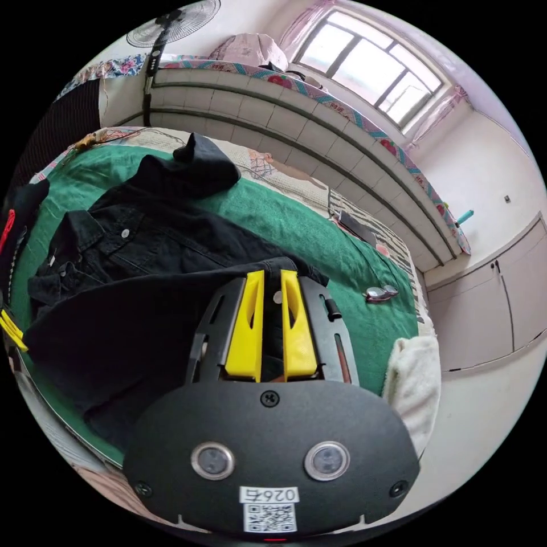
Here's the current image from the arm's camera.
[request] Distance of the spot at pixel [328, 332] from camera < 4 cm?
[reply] no
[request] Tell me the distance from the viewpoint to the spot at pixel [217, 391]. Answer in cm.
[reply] 4.6 cm
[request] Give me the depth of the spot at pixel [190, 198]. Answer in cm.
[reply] 26.5 cm
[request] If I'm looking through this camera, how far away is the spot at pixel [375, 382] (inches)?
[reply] 10.9 in
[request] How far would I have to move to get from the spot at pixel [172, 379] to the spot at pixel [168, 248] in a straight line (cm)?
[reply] 20.0 cm
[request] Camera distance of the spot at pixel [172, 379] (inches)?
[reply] 6.4 in
